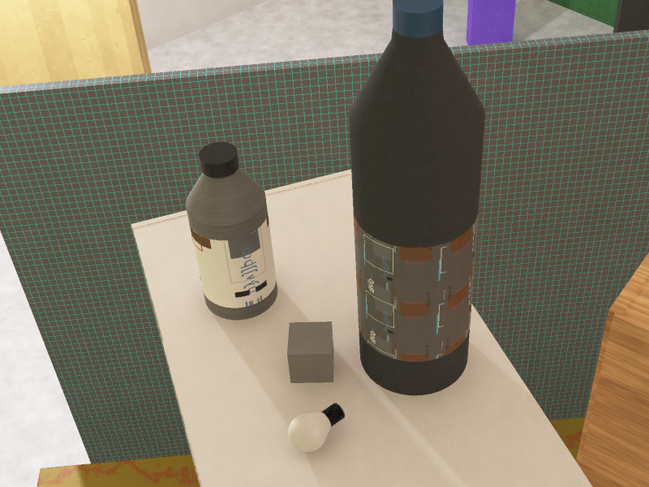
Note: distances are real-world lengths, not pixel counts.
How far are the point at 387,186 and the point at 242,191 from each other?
17.0 cm

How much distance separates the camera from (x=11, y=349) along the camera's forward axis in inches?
107.32

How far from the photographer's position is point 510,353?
1.673 meters

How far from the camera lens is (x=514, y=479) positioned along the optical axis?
25.24 inches

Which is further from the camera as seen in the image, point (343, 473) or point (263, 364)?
point (263, 364)

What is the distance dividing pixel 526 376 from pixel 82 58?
5.015 ft

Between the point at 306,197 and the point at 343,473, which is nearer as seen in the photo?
the point at 343,473

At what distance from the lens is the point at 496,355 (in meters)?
0.729

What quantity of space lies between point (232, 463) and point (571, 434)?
0.917 m

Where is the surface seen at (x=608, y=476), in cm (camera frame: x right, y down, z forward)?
(28.3, 23.3, 89.6)

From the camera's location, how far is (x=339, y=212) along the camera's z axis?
87.7 centimetres

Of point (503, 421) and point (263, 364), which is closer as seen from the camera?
point (503, 421)

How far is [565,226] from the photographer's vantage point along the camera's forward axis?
1.475 metres

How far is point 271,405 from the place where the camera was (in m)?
0.704

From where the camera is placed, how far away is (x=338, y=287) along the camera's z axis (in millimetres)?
798

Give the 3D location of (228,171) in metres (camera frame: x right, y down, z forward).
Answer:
(-0.074, -0.056, 0.695)

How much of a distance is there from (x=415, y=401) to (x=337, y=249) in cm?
19.0
